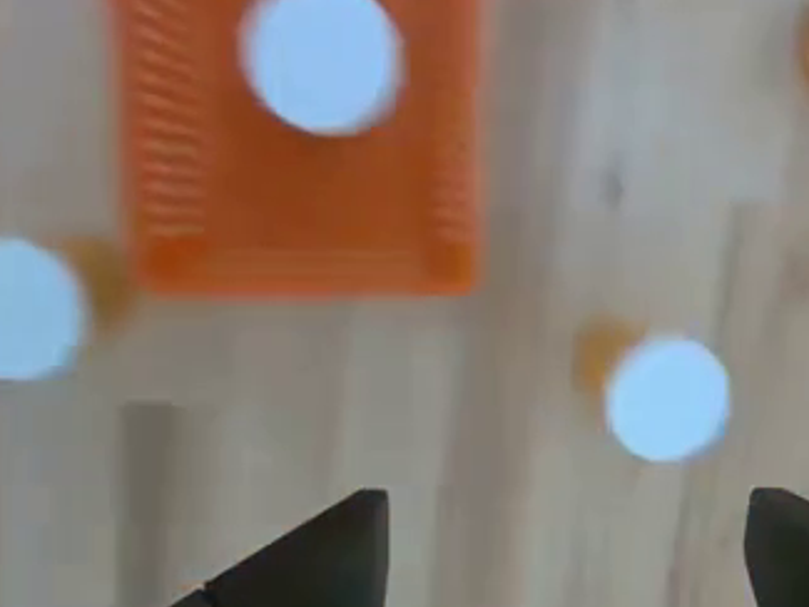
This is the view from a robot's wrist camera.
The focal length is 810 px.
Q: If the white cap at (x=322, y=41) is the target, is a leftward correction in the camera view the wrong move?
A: no
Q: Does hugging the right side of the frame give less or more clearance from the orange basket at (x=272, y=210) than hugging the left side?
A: more
